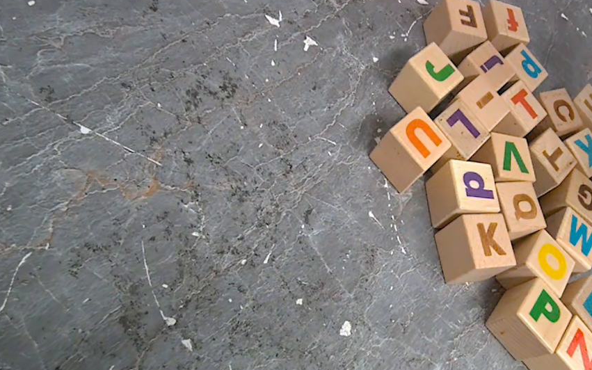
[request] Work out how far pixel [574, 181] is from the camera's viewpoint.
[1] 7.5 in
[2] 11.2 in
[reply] [2]
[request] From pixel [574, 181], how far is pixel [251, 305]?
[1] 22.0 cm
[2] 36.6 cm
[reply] [1]
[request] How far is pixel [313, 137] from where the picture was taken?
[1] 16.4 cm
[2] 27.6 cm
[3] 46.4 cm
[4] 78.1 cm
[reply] [2]
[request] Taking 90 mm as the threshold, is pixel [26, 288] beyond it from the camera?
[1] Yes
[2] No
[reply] [1]
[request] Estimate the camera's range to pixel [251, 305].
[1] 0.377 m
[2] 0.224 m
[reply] [2]
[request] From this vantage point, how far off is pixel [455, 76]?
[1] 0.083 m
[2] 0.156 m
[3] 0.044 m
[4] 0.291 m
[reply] [4]
